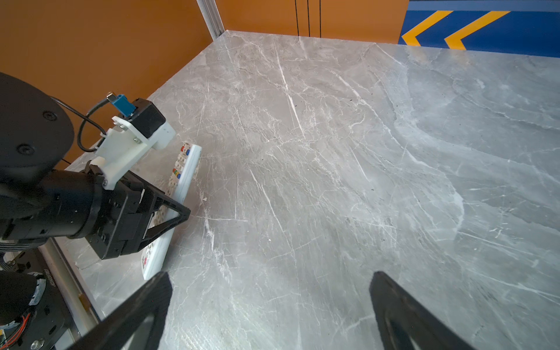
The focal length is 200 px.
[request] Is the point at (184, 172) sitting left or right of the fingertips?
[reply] left
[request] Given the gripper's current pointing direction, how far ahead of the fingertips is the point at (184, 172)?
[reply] 7 inches
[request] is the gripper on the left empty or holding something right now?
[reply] It's holding a thin white-edged object between its fingers.
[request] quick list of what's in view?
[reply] robot arm with gripper and small camera, thin white-edged object, grey marbled table, orange panels, blue panel with yellow chevrons
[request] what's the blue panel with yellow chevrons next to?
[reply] an orange panel, at the back of the table
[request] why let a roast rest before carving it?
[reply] Resting helps the meat hold on to its juices, so less runs out when you cut it.
